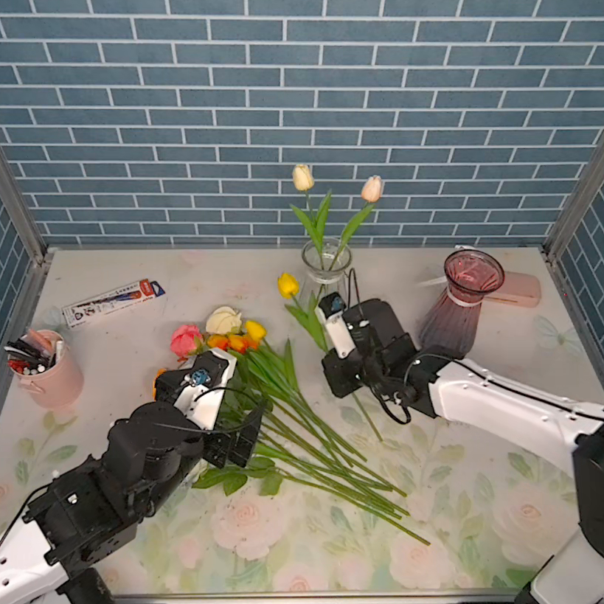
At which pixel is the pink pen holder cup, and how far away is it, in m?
(45, 366), 0.896 m
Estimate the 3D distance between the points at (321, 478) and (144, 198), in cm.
68.2
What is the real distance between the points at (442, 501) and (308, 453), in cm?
22.7
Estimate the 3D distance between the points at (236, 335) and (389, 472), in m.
0.37
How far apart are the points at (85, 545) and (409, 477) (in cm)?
57.4
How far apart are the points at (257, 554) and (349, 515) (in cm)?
15.6
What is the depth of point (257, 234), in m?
1.25
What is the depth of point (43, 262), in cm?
123.9
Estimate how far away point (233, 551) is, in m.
0.83
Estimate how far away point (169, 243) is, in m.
1.27
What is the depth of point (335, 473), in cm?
89.8
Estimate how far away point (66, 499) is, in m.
0.52
